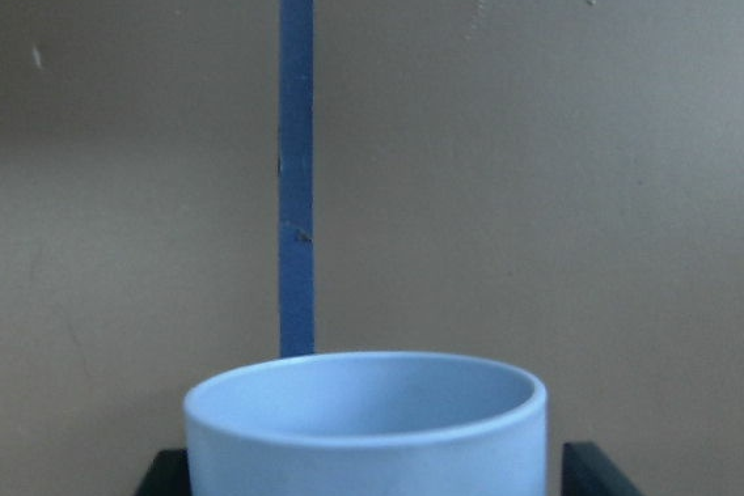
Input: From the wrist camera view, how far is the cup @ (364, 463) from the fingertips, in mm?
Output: The fingertips are 50 millimeters from the cup @ (364, 463).
